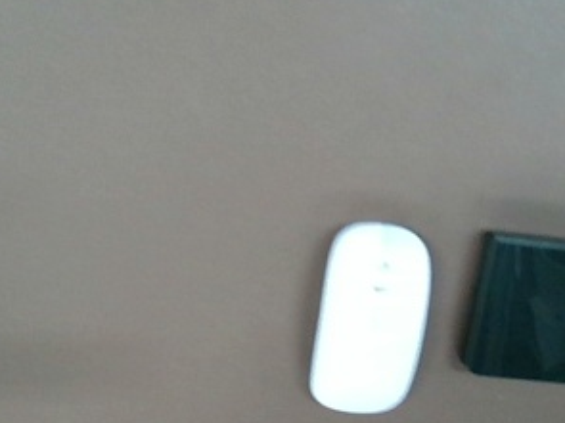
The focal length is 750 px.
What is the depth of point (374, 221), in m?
0.418
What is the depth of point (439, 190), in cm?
41.5
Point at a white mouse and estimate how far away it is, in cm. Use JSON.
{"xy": [376, 282], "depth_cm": 40.5}
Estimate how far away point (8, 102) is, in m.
0.388
